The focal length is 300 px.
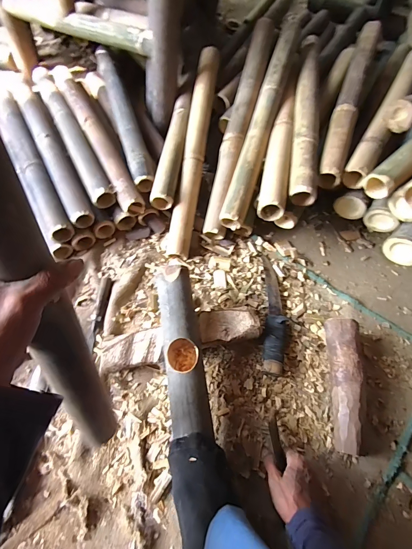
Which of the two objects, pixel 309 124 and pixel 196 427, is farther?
pixel 309 124

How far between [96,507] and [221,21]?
1656mm

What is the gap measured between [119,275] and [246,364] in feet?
1.196

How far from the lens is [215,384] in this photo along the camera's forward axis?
2.054 feet

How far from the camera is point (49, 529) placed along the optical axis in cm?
51.9

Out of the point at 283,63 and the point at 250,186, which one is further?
the point at 283,63

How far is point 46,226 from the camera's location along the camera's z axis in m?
0.711

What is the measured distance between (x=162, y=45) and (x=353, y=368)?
90.4 centimetres

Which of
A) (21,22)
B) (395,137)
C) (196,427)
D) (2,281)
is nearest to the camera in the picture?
(2,281)

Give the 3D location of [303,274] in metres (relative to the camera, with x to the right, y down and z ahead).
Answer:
(0.238, -0.001, 0.739)

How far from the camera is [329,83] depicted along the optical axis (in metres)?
0.868

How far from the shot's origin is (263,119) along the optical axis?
2.485ft

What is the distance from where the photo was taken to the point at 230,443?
576 mm

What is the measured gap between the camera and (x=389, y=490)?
21.28 inches

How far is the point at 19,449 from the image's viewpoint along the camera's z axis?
279 millimetres

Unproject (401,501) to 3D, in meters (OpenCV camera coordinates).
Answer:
(0.345, 0.400, 0.531)

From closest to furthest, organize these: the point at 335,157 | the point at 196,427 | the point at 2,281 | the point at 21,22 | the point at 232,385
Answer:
the point at 2,281, the point at 196,427, the point at 232,385, the point at 335,157, the point at 21,22

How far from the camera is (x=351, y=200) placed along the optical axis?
71.4cm

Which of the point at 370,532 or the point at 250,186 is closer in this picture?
the point at 370,532

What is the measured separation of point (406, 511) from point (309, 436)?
0.188m

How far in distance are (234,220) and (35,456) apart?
2.057 ft

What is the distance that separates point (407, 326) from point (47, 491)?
80.5 cm

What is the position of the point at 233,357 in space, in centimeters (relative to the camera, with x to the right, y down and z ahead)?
(5.9, 18.0, 65.3)
